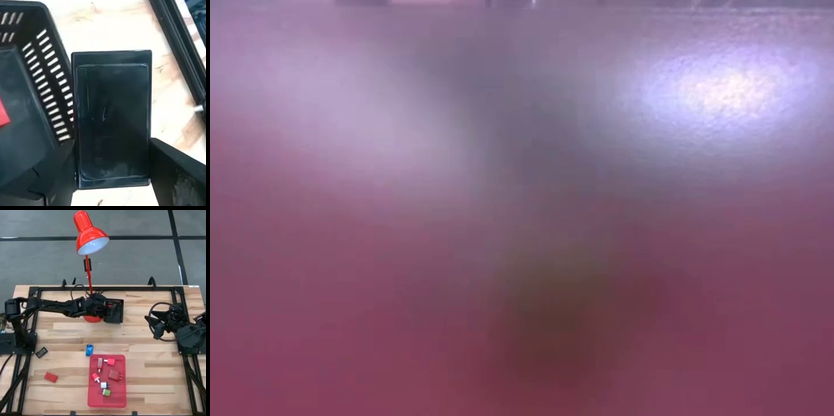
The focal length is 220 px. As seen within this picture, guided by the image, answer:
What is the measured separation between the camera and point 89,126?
0.10 m

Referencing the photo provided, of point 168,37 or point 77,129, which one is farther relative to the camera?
point 168,37

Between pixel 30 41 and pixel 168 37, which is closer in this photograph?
pixel 30 41

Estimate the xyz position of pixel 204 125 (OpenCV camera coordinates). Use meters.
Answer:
(0.214, 0.048, 0.471)

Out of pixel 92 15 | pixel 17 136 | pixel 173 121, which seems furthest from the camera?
pixel 173 121

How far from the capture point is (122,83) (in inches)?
3.70

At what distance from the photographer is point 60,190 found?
0.231ft

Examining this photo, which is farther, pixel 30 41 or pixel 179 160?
pixel 30 41

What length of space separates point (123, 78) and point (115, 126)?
2.1 centimetres

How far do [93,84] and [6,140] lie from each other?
132 mm

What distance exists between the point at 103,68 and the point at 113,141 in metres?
0.03

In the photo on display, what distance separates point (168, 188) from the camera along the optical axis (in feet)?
0.26

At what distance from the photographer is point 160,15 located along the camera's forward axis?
0.46 m

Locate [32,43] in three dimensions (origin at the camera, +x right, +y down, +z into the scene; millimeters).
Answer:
(-66, -56, 206)

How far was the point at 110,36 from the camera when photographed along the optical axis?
33.8cm

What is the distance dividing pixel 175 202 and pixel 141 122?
0.114 feet

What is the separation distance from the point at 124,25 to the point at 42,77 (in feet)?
0.70

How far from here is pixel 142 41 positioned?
0.40m

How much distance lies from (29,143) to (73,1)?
0.677 feet

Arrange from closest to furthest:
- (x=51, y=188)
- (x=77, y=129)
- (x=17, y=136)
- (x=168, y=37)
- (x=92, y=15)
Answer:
(x=51, y=188) → (x=77, y=129) → (x=17, y=136) → (x=92, y=15) → (x=168, y=37)

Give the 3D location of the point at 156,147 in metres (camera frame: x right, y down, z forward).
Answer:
(0.022, 0.019, 0.094)

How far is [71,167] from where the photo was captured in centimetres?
8.5

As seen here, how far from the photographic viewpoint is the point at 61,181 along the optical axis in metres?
0.07
